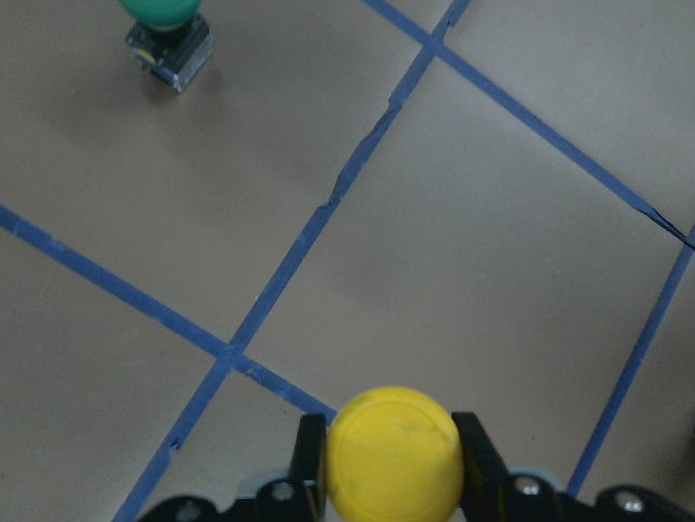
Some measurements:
Prompt: Where along the depth axis is the point at x=144, y=59, counting from the camera?
(a) 27.9 cm
(b) 39.4 cm
(c) 19.7 cm
Response: (a)

Prompt: Range to the point at x=38, y=182?
(a) 27.7 cm
(b) 100.4 cm
(c) 52.7 cm
Response: (a)

Prompt: Tell me how far it is between the point at x=38, y=182 and the point at x=144, y=59.
(a) 13.9 cm
(b) 8.8 cm
Response: (b)

Prompt: Report the point-to-point distance between the point at x=249, y=86 and the point at x=651, y=31.
(a) 18.8 cm
(b) 30.7 cm
(c) 7.1 cm
(d) 11.5 cm
Response: (b)

Prompt: Determine whether the point at x=253, y=32 or the point at x=651, y=31 is closer to the camera.
(a) the point at x=253, y=32
(b) the point at x=651, y=31
Response: (a)

Prompt: Let me know the depth of the point at x=59, y=161.
(a) 28.0 cm
(b) 14.0 cm
Response: (a)

Prompt: Estimate depth: the point at x=46, y=32.
(a) 28.1 cm
(b) 19.8 cm
Response: (a)

